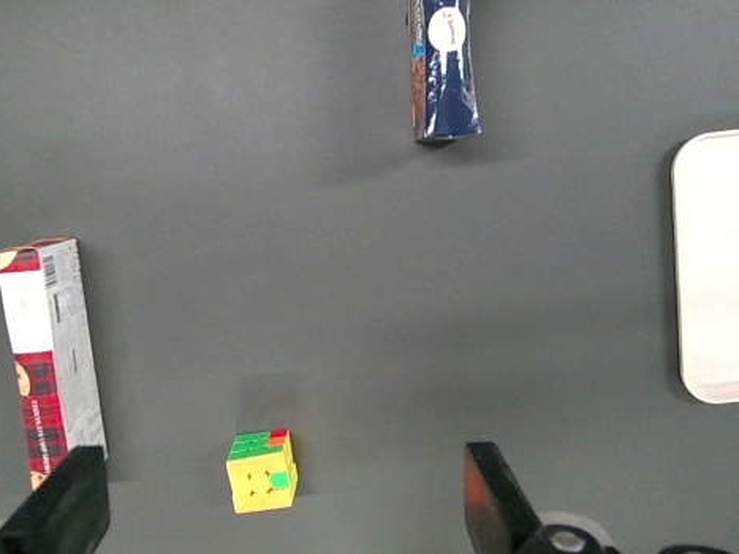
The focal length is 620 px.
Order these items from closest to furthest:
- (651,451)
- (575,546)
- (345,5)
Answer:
1. (575,546)
2. (345,5)
3. (651,451)

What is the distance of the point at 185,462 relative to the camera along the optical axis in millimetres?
635

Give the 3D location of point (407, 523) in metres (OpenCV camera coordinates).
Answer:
(0.038, 0.256, 0.655)

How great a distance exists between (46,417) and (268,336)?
8.51 inches

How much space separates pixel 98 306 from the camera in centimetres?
60.2

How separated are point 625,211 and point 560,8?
199 mm

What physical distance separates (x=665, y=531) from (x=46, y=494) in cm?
69.3

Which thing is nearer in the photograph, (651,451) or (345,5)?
(345,5)

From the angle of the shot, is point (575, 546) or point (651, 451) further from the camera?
point (651, 451)

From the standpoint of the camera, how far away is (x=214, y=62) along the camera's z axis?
559 mm

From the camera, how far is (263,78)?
563mm

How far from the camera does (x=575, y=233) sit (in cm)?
60.4

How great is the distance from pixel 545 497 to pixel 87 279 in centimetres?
51.7

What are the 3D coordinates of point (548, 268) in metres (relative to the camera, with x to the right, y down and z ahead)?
(0.172, -0.009, 0.610)

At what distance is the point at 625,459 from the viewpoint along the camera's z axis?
65.1 cm

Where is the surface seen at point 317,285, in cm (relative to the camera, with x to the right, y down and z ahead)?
(-5.2, 0.8, 60.4)

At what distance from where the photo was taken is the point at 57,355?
54.5 centimetres

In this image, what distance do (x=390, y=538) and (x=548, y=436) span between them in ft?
0.644

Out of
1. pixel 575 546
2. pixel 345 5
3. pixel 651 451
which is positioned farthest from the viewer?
pixel 651 451

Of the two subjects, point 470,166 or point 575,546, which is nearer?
point 575,546

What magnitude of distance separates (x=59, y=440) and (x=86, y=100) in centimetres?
32.0

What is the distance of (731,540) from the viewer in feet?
2.200

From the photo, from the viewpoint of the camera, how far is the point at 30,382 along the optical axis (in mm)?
540
